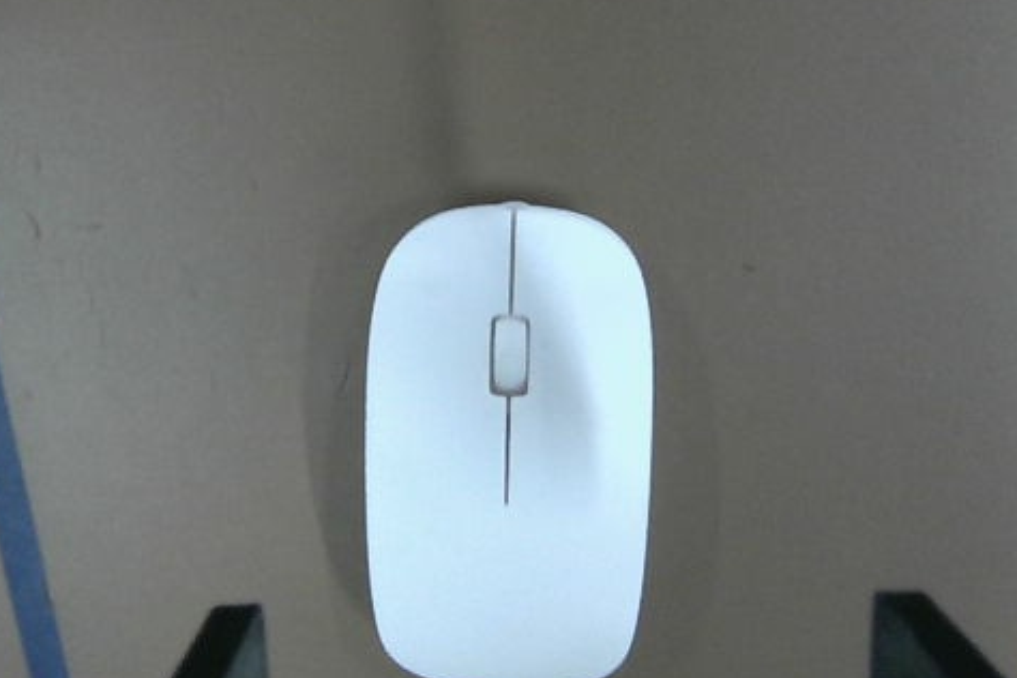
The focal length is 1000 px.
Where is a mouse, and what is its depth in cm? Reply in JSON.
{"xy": [511, 314], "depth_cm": 20.1}
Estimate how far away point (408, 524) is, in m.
0.212
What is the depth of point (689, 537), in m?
0.228
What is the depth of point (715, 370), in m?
0.216
